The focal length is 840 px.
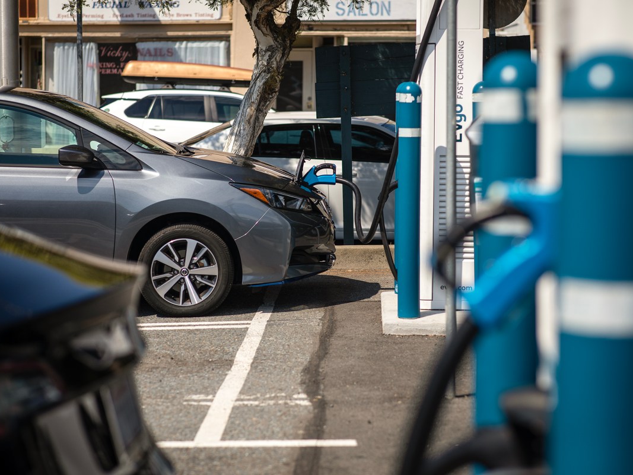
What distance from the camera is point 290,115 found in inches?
379

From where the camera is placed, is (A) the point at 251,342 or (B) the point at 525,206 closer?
(B) the point at 525,206

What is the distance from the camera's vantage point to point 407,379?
4.71 metres

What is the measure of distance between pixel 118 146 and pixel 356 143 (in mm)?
3734

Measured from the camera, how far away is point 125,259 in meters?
6.28

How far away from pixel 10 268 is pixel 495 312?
50.3 inches

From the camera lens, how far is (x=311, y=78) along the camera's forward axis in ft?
64.4

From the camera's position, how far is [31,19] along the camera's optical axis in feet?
65.0

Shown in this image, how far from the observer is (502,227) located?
7.56 feet

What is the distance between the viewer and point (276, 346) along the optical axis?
548 cm

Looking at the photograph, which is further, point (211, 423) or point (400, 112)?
point (400, 112)

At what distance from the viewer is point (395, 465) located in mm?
3433

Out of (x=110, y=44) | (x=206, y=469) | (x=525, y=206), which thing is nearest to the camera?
(x=525, y=206)

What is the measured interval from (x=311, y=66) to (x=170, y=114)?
27.9 feet

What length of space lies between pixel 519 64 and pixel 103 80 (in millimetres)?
19199

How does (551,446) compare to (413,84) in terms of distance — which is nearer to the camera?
(551,446)

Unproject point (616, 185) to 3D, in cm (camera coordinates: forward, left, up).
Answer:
(136, -49, 8)

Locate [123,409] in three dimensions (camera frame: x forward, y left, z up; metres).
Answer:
(2.07, 0.47, -0.42)

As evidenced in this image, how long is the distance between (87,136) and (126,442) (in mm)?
4657

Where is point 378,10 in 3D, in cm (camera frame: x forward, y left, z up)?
(1863, -138, 502)

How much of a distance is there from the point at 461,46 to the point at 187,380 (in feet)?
9.91

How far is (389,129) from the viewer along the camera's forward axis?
9572 millimetres

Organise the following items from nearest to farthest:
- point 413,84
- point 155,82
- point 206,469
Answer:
point 206,469
point 413,84
point 155,82
